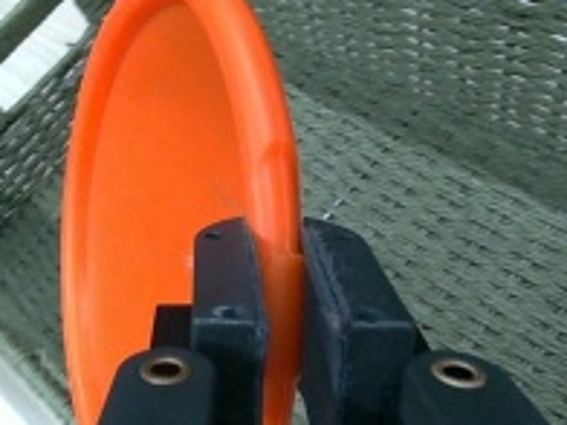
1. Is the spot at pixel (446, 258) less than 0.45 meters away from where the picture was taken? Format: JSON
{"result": true}
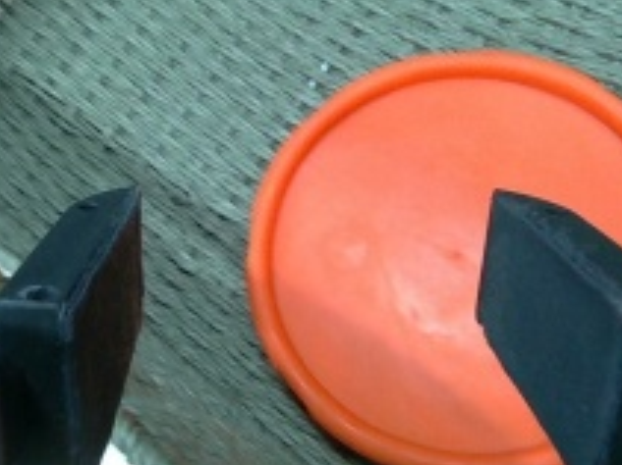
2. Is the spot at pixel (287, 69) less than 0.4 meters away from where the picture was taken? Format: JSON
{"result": true}
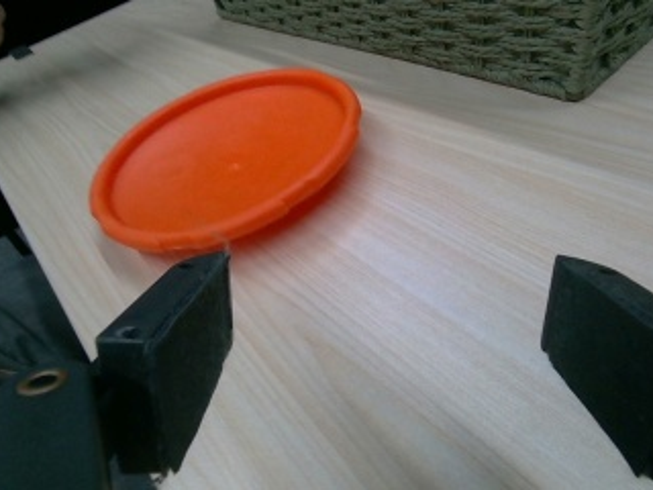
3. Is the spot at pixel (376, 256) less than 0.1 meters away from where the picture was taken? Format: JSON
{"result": false}
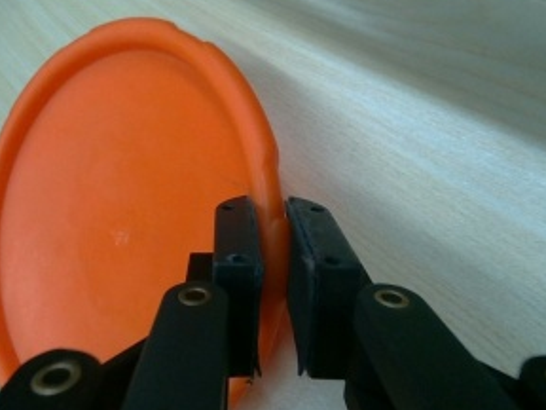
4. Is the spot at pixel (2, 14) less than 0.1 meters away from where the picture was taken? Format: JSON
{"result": false}
